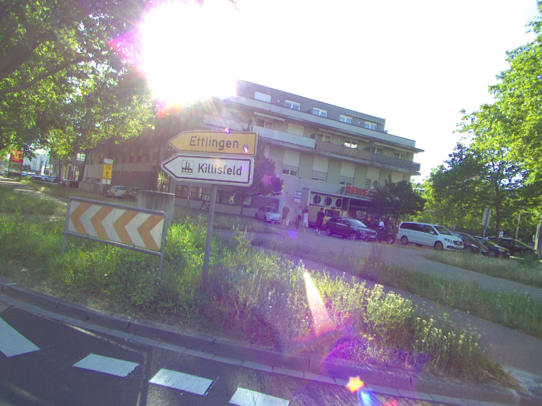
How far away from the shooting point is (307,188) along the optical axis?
39152mm

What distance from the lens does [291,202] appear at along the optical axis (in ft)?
126

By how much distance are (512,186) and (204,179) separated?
30188mm

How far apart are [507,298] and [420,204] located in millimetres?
32021

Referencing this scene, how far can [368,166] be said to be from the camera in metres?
41.7

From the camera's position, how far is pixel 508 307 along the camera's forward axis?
6491 mm

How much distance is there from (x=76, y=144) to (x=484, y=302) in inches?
2233

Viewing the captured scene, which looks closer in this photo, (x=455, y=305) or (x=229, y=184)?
(x=229, y=184)

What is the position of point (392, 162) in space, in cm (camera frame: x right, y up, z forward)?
(1490, 483, 4141)

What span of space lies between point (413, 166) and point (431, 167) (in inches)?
725

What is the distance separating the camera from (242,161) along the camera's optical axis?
4762mm

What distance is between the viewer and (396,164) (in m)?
41.7

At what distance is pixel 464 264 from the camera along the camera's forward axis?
47.9 feet

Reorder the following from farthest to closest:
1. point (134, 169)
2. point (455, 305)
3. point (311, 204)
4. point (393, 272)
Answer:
point (134, 169) → point (311, 204) → point (393, 272) → point (455, 305)

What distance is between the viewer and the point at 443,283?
8012 millimetres

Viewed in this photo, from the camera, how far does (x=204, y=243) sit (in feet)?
24.7

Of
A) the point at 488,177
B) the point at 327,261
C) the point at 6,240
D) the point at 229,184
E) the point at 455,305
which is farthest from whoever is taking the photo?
the point at 488,177

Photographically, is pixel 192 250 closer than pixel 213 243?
Yes

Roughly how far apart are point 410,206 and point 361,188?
705 cm

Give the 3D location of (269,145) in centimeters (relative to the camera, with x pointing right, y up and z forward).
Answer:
(-22, 604, 3692)

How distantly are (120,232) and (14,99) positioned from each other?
71.5 ft

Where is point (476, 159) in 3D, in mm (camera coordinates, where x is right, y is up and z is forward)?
(19546, 3928, 32222)
